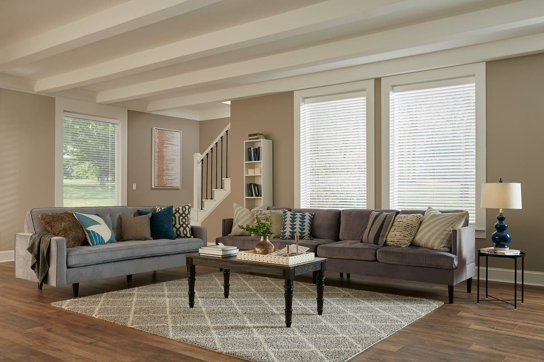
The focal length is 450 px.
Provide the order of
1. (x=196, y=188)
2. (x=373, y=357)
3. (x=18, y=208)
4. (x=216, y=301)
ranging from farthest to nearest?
(x=196, y=188) > (x=18, y=208) > (x=216, y=301) > (x=373, y=357)

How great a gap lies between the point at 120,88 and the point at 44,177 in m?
1.95

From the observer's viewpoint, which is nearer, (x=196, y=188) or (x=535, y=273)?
(x=535, y=273)

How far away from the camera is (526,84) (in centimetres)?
518

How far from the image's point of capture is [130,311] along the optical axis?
3875 millimetres

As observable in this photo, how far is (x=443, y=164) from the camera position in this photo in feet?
18.9

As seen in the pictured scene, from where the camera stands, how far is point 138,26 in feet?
14.6

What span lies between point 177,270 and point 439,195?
141 inches

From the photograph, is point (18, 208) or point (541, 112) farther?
point (18, 208)

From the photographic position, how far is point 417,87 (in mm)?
5902

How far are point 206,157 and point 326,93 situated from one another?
3990 mm

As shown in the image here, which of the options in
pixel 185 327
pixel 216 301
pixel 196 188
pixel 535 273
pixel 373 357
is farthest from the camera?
pixel 196 188

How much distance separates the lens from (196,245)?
5727 mm

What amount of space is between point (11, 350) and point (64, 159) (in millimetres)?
5510

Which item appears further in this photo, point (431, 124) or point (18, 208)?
point (18, 208)

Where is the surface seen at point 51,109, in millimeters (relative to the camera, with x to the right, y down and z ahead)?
(-3709, -1208, 7586)

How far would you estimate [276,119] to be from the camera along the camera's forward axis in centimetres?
727

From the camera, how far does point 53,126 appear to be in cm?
759

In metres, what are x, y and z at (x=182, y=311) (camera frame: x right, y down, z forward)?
(-0.77, 1.12, 3.86)

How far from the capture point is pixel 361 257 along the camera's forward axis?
4.79 metres

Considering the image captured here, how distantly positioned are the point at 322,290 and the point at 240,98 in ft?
15.0

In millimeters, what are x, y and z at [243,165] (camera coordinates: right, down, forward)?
(-481, -266, 7664)

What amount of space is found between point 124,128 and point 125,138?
0.18m
